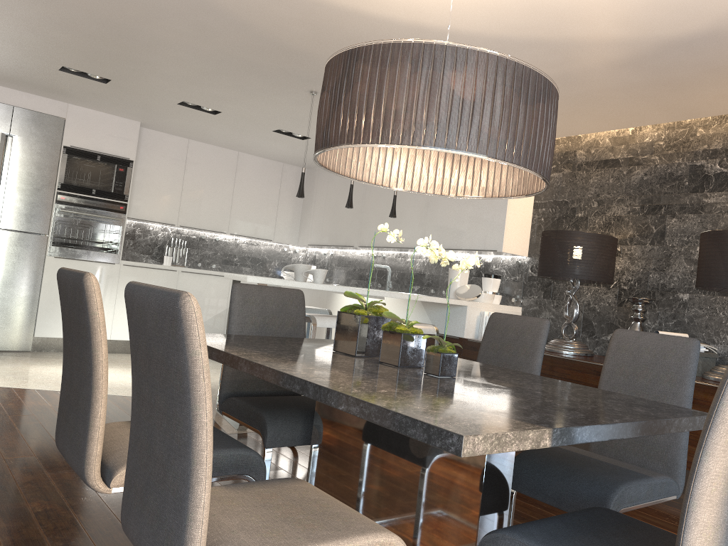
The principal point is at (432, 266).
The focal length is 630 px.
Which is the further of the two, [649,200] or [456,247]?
[456,247]

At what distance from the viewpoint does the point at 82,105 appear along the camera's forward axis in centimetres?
629

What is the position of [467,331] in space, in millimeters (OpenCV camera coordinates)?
(293, 550, 5303)

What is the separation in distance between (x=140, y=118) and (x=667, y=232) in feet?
17.5

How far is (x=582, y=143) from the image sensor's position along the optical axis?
5465 millimetres

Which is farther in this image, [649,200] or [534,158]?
[649,200]

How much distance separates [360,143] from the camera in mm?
1795

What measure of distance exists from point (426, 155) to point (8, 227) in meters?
5.77

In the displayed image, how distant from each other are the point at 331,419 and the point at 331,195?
19.0 ft

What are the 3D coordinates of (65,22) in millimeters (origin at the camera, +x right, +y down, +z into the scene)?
(-2397, -1594, 4079)

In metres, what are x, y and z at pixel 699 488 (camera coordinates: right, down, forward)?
(0.49, 0.40, 1.14)

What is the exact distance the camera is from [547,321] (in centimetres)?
285

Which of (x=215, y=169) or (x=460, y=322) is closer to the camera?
(x=460, y=322)

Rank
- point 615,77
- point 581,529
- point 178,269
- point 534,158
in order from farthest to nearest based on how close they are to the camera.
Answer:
point 178,269
point 615,77
point 534,158
point 581,529

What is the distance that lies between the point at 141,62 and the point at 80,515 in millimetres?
3484

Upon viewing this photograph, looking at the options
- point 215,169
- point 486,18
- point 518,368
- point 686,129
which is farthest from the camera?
point 215,169

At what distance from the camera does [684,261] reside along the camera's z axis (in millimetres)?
4641

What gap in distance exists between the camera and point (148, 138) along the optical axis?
7.03 metres

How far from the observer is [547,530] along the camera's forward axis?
148 cm

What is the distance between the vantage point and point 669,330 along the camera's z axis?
15.3 feet

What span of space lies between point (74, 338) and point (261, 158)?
21.3 feet

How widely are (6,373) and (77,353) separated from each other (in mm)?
4104

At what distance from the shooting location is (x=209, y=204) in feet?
24.6
